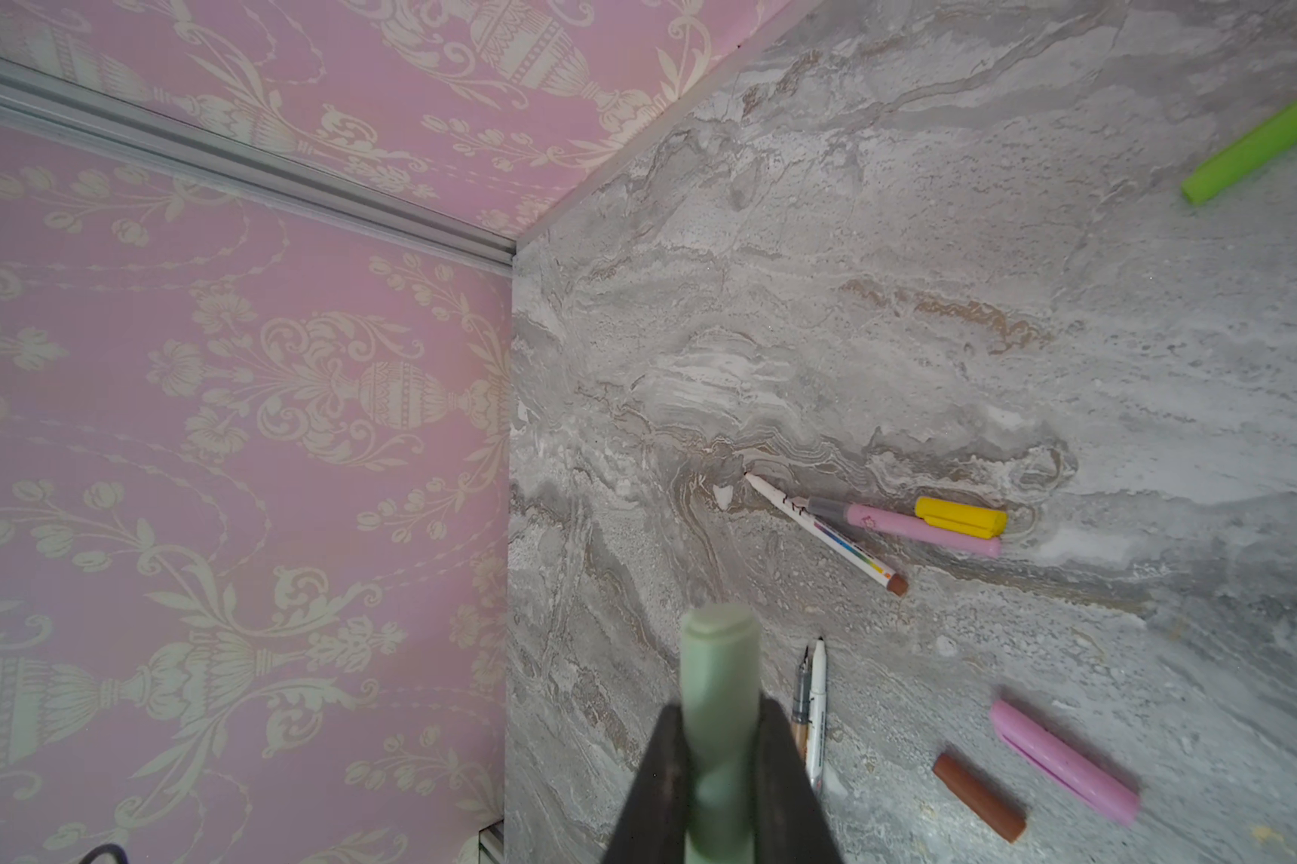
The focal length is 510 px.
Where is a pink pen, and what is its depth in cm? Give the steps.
Pixel: (850, 513)
Endpoints: (806, 503), (1001, 549)
Apparent size = sqrt((1001 - 806)^2 + (549 - 503)^2) = 200 px
True size: about 11.1 cm
Depth = focal length * true size / apparent size = 510 * 11.1 / 200 = 28.3 cm
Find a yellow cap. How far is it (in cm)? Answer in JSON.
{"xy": [970, 519], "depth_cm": 25.4}
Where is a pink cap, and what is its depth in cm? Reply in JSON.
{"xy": [1025, 736], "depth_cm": 23.1}
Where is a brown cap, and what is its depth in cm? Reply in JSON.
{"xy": [965, 786], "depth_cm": 25.0}
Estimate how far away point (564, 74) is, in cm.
45.3
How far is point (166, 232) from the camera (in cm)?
49.9
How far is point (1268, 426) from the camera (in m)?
0.19
